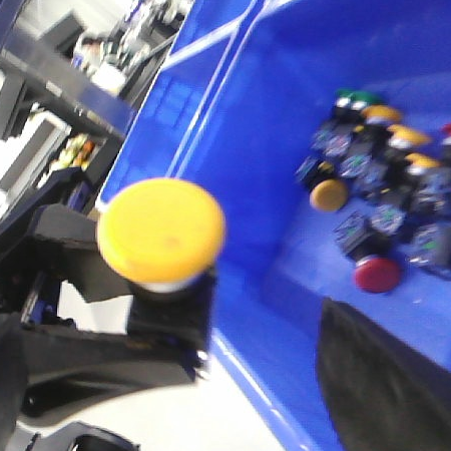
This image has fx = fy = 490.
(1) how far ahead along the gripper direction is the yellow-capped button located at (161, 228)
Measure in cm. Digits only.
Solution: 3.7
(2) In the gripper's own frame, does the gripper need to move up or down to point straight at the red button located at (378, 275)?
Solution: down
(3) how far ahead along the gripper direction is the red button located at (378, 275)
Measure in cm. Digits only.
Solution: 28.4
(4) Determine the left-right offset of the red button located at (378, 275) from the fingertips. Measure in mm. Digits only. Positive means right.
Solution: +183
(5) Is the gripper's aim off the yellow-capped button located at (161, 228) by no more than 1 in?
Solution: yes
